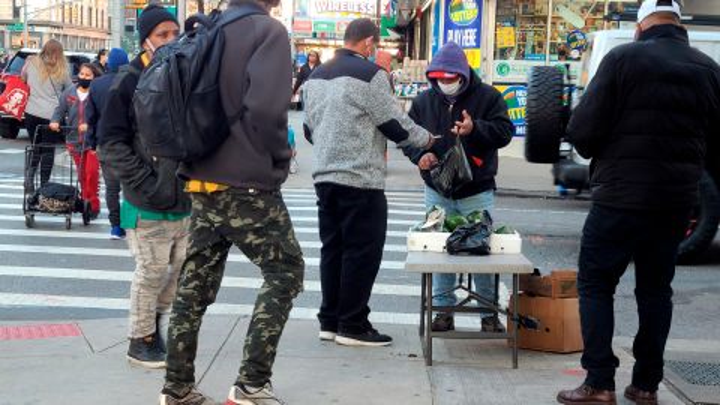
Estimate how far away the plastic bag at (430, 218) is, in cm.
633.6
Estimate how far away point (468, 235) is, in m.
6.04
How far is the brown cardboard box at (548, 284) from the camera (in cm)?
625.0
